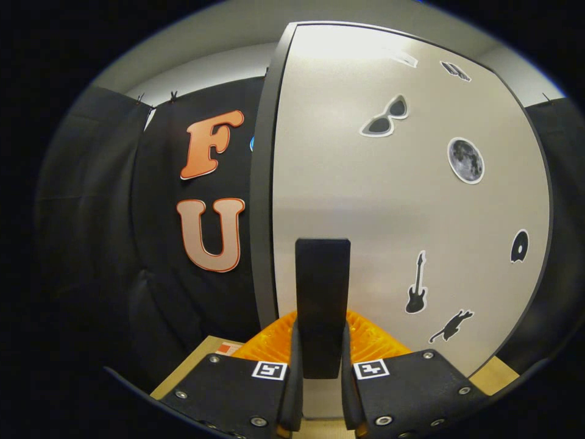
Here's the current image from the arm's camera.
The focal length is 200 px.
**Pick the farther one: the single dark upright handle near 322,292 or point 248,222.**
Point 248,222.

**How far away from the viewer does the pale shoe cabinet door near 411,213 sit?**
Around 12.8 centimetres.

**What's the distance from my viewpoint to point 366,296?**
Around 13.7 centimetres.

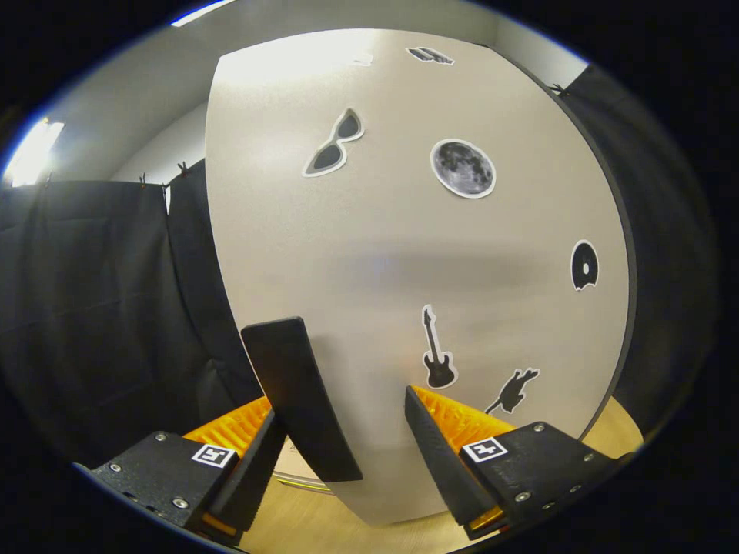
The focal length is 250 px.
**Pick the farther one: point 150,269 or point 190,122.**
Point 190,122.

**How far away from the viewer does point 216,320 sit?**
Around 96.1 centimetres.

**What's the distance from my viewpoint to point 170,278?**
Around 97.7 centimetres.

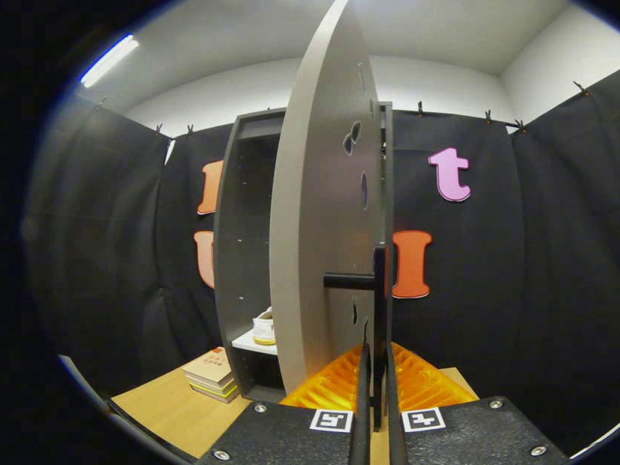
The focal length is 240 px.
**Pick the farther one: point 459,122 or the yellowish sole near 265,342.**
Point 459,122.

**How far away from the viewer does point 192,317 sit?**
Around 92.5 centimetres.

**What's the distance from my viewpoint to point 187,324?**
Around 92.6 centimetres.

